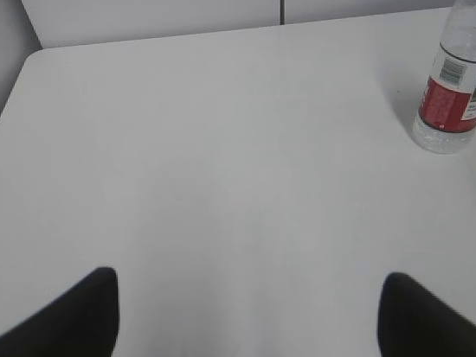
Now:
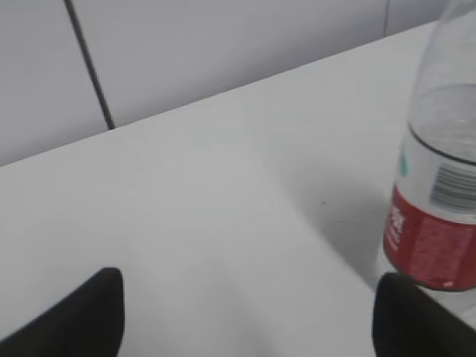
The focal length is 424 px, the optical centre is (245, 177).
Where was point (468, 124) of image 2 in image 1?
[461, 40]
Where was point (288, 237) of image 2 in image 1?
[372, 102]
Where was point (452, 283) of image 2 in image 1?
[443, 126]
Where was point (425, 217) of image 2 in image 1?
[436, 85]
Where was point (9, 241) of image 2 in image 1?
[222, 72]
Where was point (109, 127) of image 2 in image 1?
[280, 23]
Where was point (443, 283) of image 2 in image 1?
[439, 125]
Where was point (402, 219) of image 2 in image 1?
[428, 87]
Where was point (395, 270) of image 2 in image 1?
[419, 118]
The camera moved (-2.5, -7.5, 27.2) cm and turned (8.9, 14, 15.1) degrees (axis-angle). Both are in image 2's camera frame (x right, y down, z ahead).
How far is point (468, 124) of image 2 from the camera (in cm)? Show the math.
Match in image 1: (461, 40)
Lens distortion: small
Without the rotation = (461, 40) rotated by (-8.9, -14, -15.1) degrees = (309, 84)
Disparity in x = 309 - 468 = -159 px
Pixels from centre = 309 - 245 = 64 px
Depth = (focal length · move right - pixels from centre · move ahead) / disparity = (424 · (-2.5) - 64 · 27.2) / (-159) = (-1060 - 1740.8) / (-159) = -2800.8 / (-159) = 17.6 cm
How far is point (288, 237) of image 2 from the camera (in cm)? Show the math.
Match in image 1: (372, 102)
Lens distortion: small
Without the rotation = (372, 102) rotated by (-8.9, -14, -15.1) degrees = (251, 154)
Disparity in y = 154 - 237 = -83 px
Pixels from centre = 154 - 177 = -23 px
Depth = (focal length · move down - pixels from centre · move ahead) / disparity = (424 · (-7.5) - (-23) · 27.2) / (-83) = (-3180 - (-625.6)) / (-83) = -2554.4 / (-83) = 30.8 cm
